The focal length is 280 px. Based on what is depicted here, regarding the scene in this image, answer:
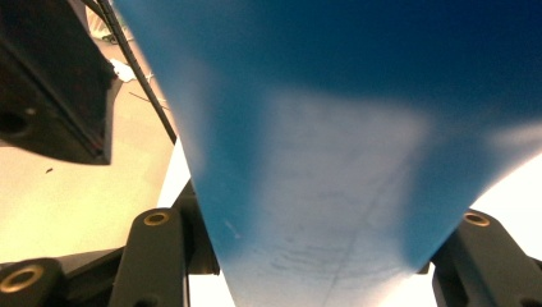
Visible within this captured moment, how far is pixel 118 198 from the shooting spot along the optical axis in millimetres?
1008

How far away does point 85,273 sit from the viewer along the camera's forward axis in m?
0.062

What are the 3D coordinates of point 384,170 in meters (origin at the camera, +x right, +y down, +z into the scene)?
(0.020, 0.003, 0.048)

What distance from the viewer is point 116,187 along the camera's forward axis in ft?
3.410

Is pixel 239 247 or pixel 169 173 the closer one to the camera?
pixel 239 247

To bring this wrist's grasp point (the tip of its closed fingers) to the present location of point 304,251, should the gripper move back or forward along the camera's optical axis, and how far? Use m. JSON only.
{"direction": "back", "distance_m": 0.045}

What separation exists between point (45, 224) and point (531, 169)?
1.258 metres

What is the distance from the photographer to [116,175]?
107.4cm

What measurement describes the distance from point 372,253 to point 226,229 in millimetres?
36

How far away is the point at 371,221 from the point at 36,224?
4.000 ft

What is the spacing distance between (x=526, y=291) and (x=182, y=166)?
34.2cm

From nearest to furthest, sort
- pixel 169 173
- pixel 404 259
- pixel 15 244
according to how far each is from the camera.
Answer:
pixel 404 259
pixel 169 173
pixel 15 244

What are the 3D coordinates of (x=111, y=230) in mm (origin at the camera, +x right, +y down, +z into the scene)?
(-533, 261, 928)

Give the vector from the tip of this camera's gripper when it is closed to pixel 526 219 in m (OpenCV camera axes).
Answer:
(0.269, 0.066, 0.189)

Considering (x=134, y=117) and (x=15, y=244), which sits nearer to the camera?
(x=15, y=244)

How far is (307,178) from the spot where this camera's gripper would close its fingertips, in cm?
6.2

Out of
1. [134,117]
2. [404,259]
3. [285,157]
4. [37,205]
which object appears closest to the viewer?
[285,157]

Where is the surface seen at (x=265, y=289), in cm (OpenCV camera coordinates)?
(-0.2, 4.2, 8.5)

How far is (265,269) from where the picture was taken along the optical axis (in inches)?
3.00

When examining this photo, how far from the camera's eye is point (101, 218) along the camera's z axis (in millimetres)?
954

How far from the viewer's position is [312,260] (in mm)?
69

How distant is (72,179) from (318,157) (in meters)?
1.262

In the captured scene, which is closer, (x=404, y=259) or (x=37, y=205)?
(x=404, y=259)

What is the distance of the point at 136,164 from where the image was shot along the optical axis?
3.690 feet

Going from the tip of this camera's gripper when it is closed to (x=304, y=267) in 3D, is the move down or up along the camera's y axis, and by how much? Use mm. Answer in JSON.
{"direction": "down", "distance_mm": 23}

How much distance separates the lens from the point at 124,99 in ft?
4.528

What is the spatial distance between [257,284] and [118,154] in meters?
1.232
